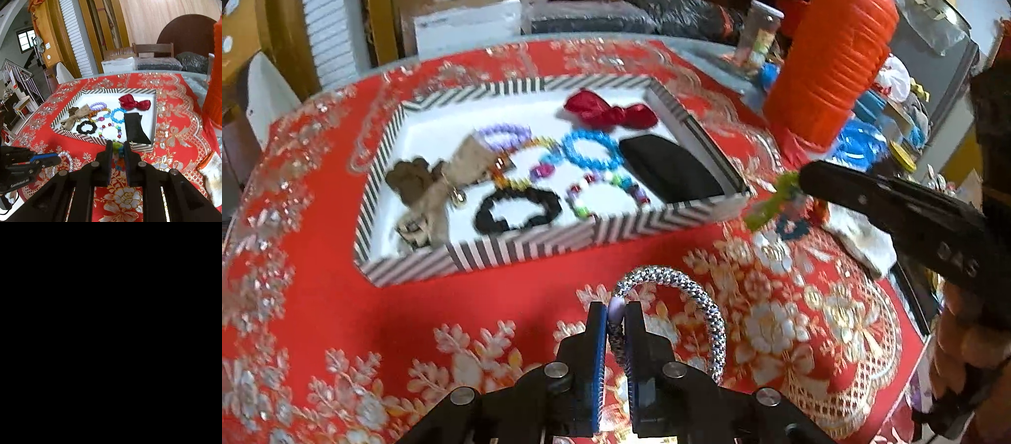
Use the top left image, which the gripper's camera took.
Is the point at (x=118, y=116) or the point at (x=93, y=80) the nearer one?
point at (x=118, y=116)

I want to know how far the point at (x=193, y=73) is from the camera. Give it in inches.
19.3

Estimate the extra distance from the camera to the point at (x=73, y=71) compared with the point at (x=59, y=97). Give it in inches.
26.8

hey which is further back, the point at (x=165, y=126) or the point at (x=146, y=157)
point at (x=165, y=126)

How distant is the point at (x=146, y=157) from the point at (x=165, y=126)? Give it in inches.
4.1

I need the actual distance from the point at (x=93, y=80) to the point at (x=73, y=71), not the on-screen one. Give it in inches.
31.5

